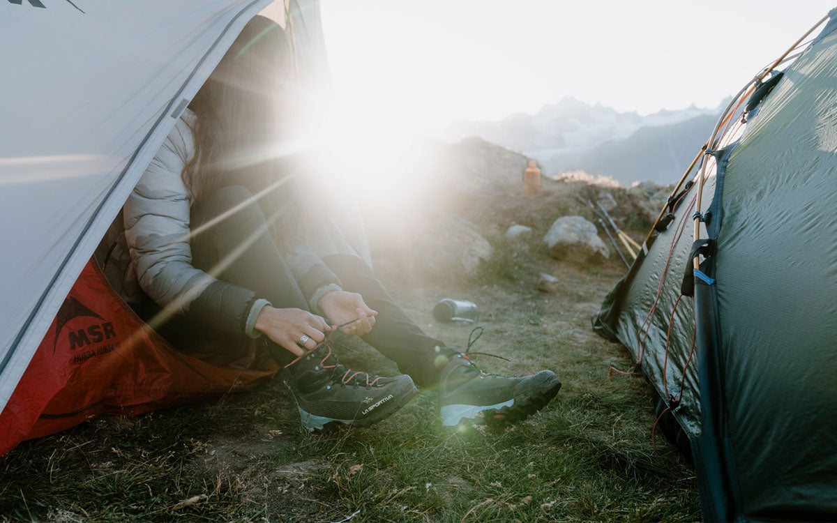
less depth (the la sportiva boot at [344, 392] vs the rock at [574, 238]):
The la sportiva boot
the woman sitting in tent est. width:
454mm
